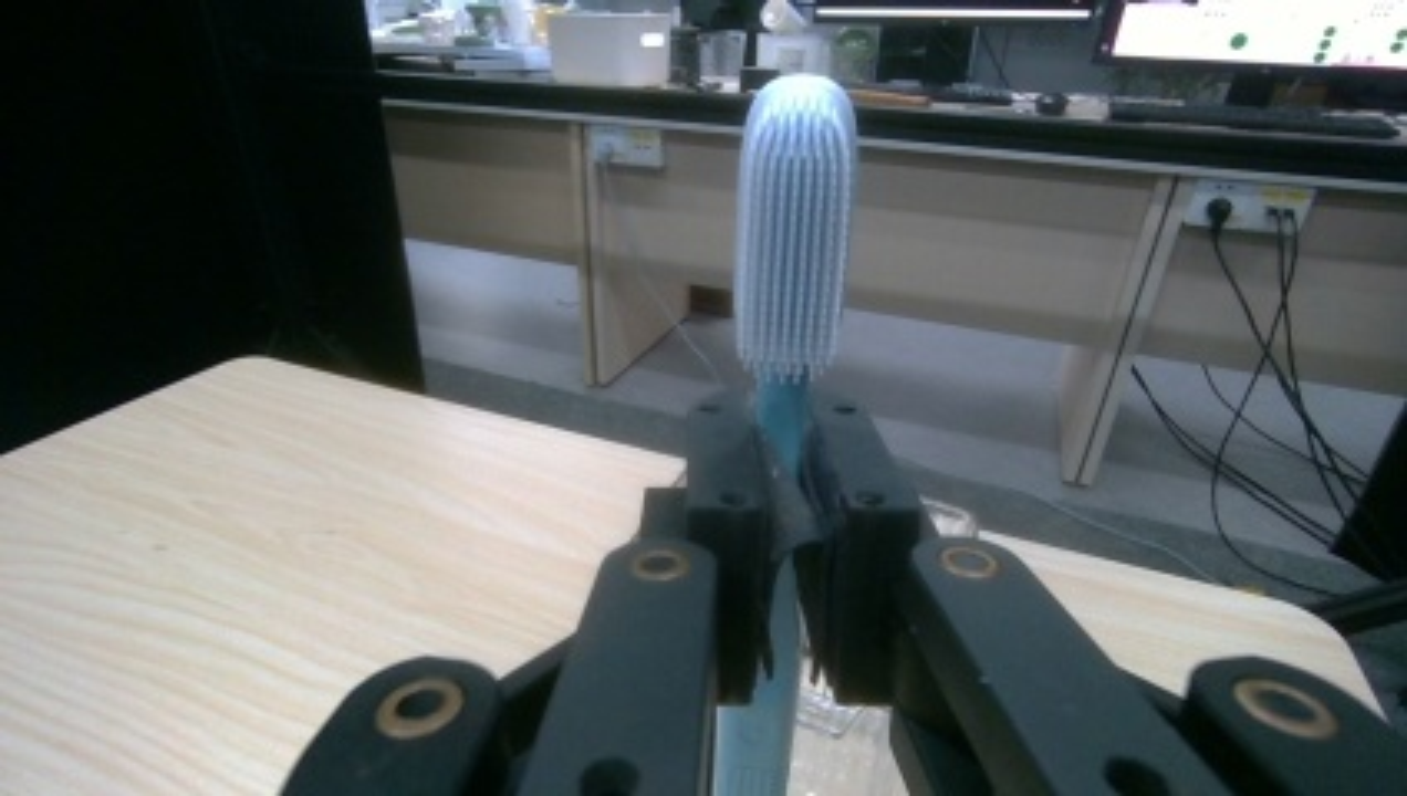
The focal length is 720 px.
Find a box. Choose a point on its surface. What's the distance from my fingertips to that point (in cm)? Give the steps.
Where the fingertips would meet: at (759, 439), depth ≈ 11.2 cm
Box: at (608, 44), depth ≈ 144.8 cm
Forward = object depth - fingertip depth = 144.8 - 11.2 = 133.6 cm
Right of the fingertips ≈ -19.7 cm
Down from the fingertips ≈ -71.8 cm
Distance = √(forward² + right² + down²) = √(133.6² + (-19.7)² + (-71.8)²) = 152.9 cm
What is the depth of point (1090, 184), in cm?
127.4
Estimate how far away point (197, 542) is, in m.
0.410
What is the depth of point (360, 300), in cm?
138.4
